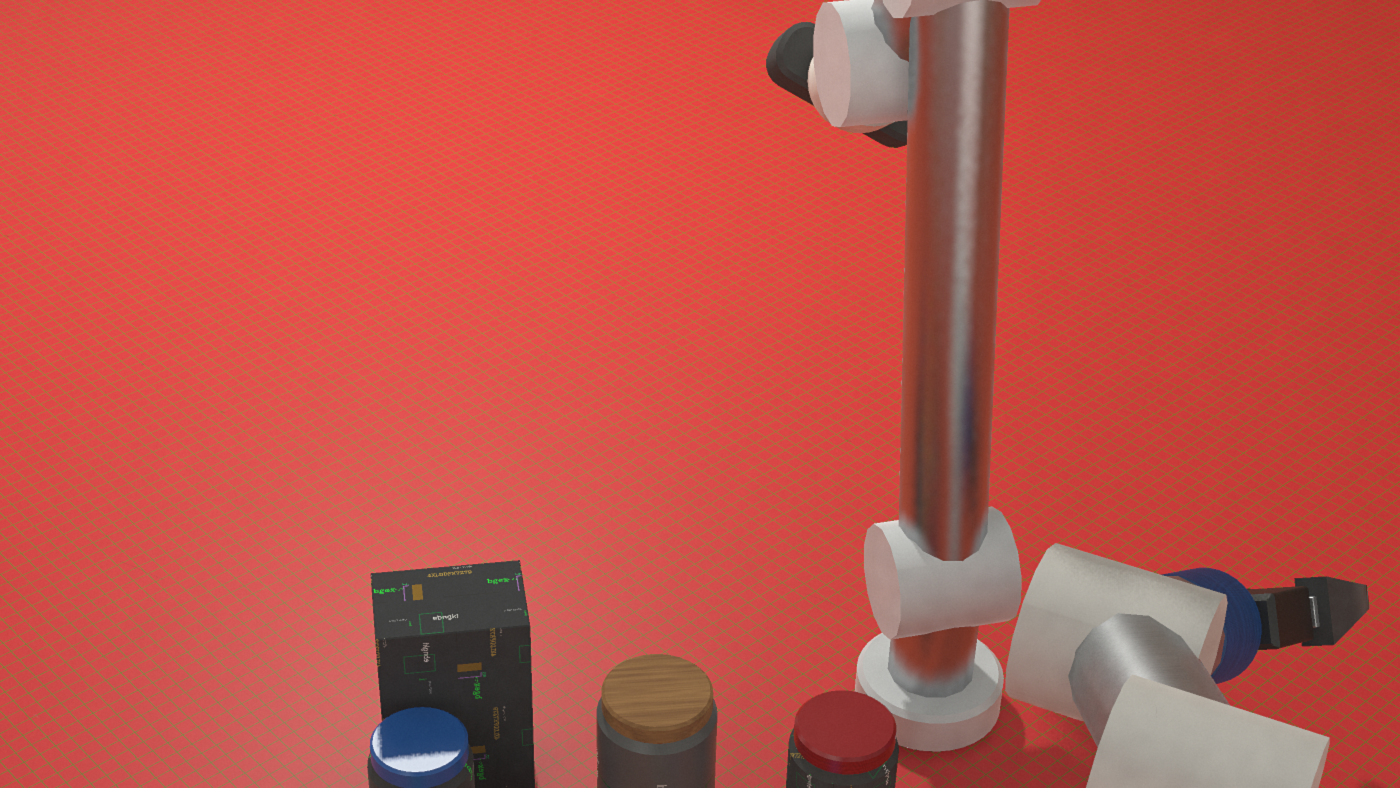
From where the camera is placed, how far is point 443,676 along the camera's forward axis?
144.9cm

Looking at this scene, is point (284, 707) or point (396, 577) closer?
point (396, 577)

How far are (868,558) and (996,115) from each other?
13.74 inches

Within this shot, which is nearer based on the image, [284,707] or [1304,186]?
[284,707]

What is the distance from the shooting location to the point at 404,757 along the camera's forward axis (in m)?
1.41

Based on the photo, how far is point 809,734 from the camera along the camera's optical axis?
1.42m

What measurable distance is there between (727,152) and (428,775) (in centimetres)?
103.0

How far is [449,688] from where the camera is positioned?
1.46 metres

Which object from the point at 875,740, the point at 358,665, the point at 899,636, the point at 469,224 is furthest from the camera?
the point at 469,224

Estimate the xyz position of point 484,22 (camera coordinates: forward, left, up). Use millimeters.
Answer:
(2518, 245, 423)

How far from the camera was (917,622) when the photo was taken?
4.961ft

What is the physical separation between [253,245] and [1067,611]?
3.579ft

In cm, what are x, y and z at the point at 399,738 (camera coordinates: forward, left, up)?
(142.4, 19.3, -22.2)

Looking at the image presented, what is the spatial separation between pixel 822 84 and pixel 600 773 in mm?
476

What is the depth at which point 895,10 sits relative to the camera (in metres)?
1.35

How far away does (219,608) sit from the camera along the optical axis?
1686 mm

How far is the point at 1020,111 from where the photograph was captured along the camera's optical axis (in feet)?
7.78
